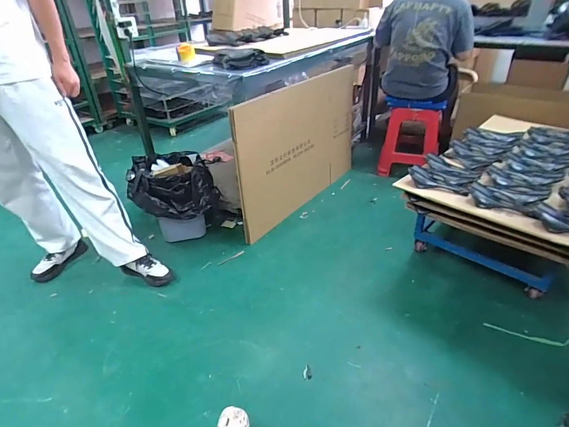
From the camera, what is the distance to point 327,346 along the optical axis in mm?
1247

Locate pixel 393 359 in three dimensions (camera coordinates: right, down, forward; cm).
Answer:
(36.4, 48.6, 119.5)

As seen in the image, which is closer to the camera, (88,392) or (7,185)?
(88,392)

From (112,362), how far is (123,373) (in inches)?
2.86

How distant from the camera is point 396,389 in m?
1.110

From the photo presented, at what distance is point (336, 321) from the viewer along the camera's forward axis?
1.323 meters

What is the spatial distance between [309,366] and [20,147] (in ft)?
4.434

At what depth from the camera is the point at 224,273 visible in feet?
5.289

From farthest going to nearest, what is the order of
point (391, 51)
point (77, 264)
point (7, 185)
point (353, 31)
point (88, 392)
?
point (353, 31), point (391, 51), point (77, 264), point (7, 185), point (88, 392)

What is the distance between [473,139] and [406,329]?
1.006 m

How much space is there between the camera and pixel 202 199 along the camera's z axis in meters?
1.640

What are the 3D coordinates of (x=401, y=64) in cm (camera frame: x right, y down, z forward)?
(65.3, -83.1, 200.3)

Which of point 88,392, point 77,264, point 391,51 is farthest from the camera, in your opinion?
point 391,51

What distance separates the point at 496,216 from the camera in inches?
48.32

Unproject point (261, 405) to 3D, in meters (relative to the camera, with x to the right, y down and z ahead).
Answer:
(-0.070, 0.582, 1.087)

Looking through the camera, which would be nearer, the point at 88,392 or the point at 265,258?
the point at 88,392

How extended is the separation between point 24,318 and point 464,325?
167.1 cm

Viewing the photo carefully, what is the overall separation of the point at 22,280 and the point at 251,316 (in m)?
1.035

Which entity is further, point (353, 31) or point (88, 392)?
point (353, 31)

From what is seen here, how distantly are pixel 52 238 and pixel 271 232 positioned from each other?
0.994m

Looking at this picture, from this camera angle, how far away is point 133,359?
1.234 meters

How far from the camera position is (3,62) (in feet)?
3.816

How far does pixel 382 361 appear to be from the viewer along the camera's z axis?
3.920 feet
